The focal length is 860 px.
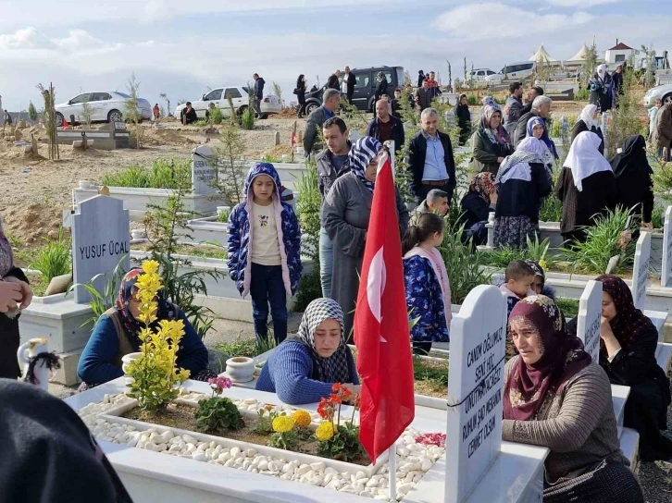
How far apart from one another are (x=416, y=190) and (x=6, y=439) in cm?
818

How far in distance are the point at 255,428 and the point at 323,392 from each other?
44 centimetres

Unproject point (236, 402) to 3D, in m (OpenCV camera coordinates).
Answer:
(-0.50, 0.76, 4.32)

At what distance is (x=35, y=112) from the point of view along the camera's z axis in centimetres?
3488

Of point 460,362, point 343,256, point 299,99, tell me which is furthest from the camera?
point 299,99

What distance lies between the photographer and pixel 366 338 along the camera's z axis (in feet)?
10.8

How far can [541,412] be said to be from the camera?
3.93 meters

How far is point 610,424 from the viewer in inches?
154

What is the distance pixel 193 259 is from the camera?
8.60 meters

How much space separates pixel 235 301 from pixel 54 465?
6.99 meters

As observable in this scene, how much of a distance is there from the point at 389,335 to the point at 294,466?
2.38 feet

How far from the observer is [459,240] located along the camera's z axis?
760 cm

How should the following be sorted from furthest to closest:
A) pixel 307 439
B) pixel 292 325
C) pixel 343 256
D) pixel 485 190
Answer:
pixel 485 190 → pixel 292 325 → pixel 343 256 → pixel 307 439

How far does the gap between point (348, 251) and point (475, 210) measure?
3360 millimetres

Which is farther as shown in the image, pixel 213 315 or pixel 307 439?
pixel 213 315

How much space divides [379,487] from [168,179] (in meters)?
10.1

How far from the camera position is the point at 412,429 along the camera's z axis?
3990mm

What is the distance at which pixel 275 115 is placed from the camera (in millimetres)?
33656

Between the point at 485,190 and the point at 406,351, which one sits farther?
the point at 485,190

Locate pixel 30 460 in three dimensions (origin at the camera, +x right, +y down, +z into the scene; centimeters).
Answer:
(-42, 29, 117)

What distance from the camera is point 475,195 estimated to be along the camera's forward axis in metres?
9.34

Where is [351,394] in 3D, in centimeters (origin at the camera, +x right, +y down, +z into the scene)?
(7, 67, 400)

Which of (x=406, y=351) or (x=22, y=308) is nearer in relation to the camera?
(x=406, y=351)
